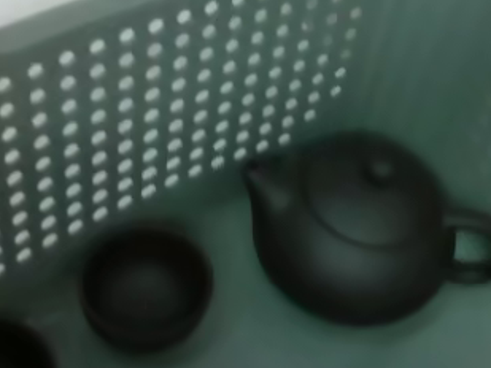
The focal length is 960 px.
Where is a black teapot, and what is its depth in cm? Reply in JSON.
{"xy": [358, 227], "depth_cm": 36.0}
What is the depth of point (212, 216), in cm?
39.3
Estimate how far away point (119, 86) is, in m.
0.313
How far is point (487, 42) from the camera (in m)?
0.371
